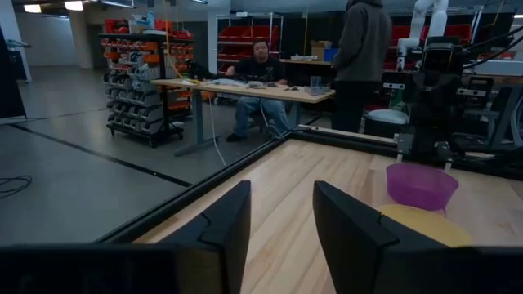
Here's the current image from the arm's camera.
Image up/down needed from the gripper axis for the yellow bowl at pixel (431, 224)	down
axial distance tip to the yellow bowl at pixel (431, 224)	21.0 centimetres
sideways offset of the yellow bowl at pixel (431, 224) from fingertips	22.1 centimetres right
